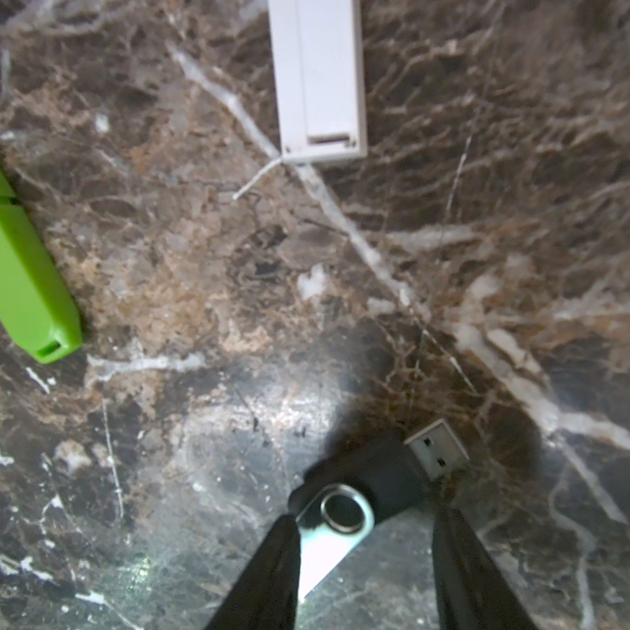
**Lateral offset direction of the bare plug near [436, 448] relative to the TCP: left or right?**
Right, as far as I can tell.

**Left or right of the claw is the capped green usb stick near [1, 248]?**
Left, I think.

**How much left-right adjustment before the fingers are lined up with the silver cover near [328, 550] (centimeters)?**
My estimate is 1.1 centimeters left.

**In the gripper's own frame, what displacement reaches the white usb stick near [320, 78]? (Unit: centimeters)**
The hand-frame displacement from the fingertips to the white usb stick near [320, 78] is 1.1 centimeters left, 9.6 centimeters up and 2.6 centimeters forward.

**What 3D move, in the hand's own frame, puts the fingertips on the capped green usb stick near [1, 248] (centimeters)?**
Shift 10.3 centimeters left, 6.0 centimeters up and 3.6 centimeters forward.

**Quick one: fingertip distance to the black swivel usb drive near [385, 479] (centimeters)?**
That's about 1.4 centimeters.

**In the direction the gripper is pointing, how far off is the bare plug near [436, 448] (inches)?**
Roughly 0.4 inches.

